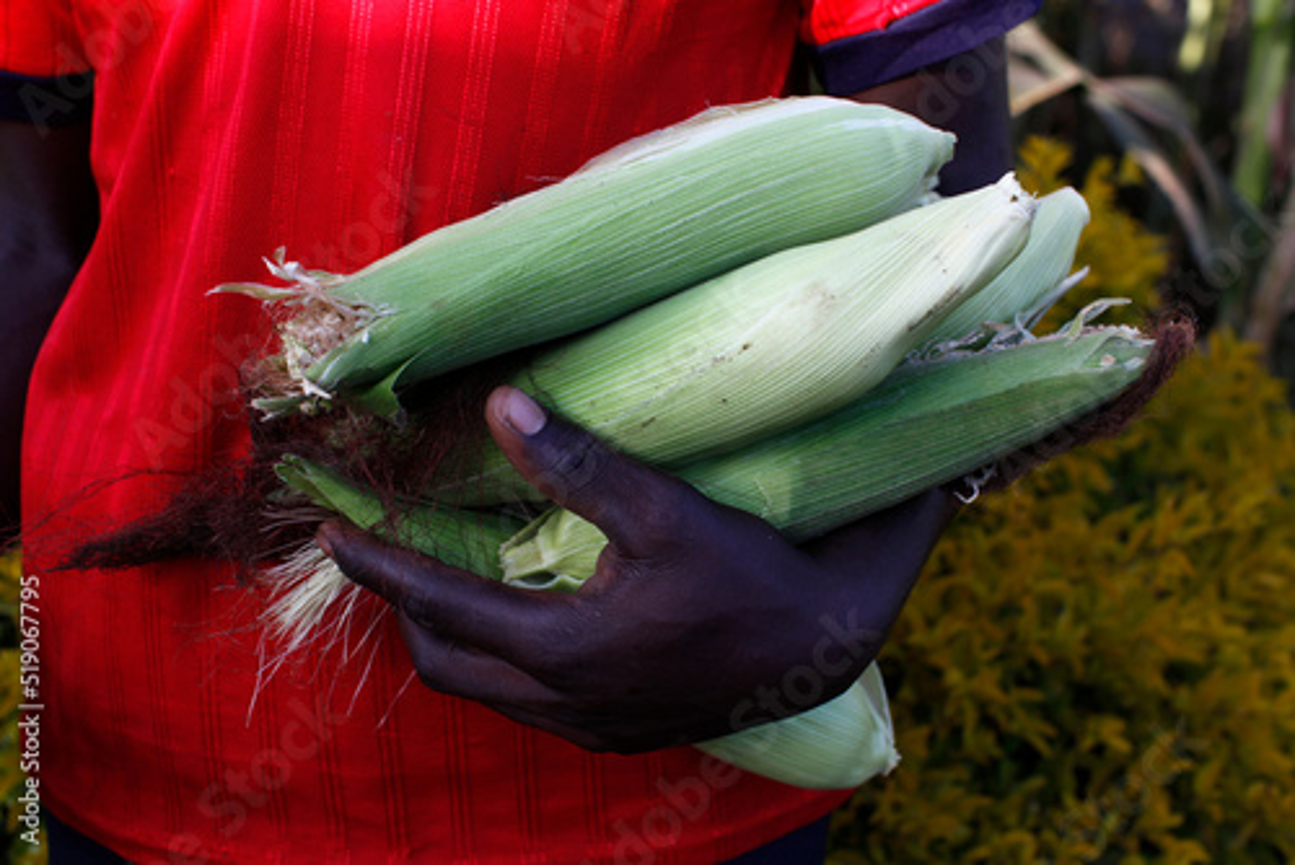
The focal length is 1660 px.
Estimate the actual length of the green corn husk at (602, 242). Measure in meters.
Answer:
That's around 0.220m.
